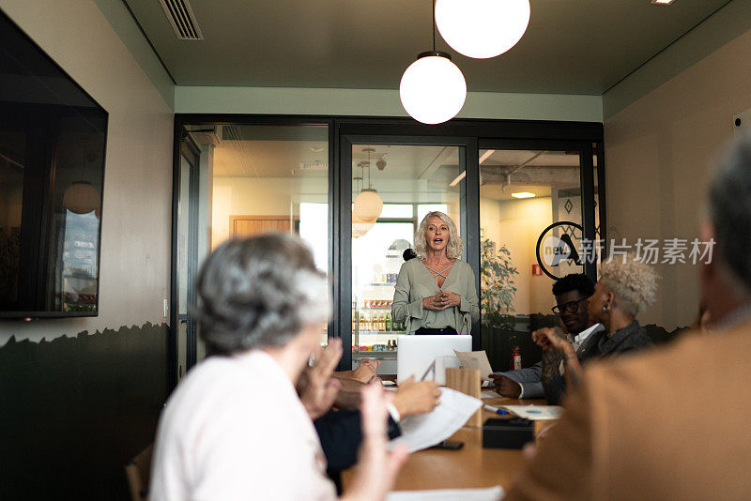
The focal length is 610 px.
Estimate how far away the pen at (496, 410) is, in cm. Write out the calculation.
Opposite edges: (483, 407), (510, 413)
Real size across the view ≈ 10.1 cm
Apparent size = √((510 - 483)² + (413 - 407)²) = 28 px
Depth = focal length × real size / apparent size = 610 × 10.1 / 28 = 220.0 cm
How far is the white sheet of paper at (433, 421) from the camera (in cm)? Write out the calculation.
Opposite edges: (391, 447), (457, 391)
Real size across the view ≈ 24.3 cm
Apparent size = √((457 - 391)² + (447 - 391)²) = 87 px
Depth = focal length × real size / apparent size = 610 × 24.3 / 87 = 170.4 cm
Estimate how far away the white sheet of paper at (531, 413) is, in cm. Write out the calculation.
Opposite edges: (501, 407), (562, 407)
Real size across the view ≈ 21.0 cm
Apparent size = 562 - 501 = 61 px
Depth = focal length × real size / apparent size = 610 × 21.0 / 61 = 210.0 cm
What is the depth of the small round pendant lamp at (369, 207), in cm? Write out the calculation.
Opposite edges: (367, 188), (367, 223)
Real size across the view ≈ 27.5 cm
Apparent size = 223 - 188 = 35 px
Depth = focal length × real size / apparent size = 610 × 27.5 / 35 = 479.3 cm
